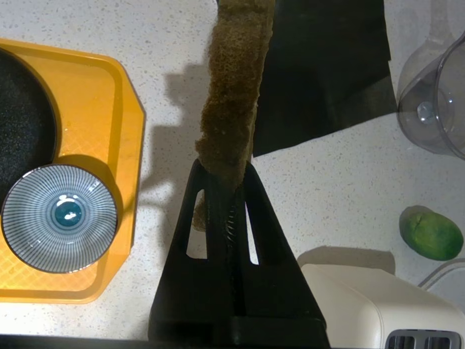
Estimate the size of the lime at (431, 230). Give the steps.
Physical size ≈ 6.3 cm
Endpoints: (420, 254), (440, 214)
Apparent size = √((440 − 420)² + (254 − 214)²) = 45 px
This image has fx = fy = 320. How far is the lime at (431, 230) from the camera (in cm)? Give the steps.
Depth = focal length × physical size ÷ apparent size = 320 × 6.3 ÷ 45 = 44.8 cm
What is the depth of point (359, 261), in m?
0.48
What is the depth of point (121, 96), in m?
0.39
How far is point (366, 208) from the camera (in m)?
0.48
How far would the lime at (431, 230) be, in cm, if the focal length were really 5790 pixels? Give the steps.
Depth = focal length × physical size ÷ apparent size = 5790 × 6.3 ÷ 45 = 810.6 cm
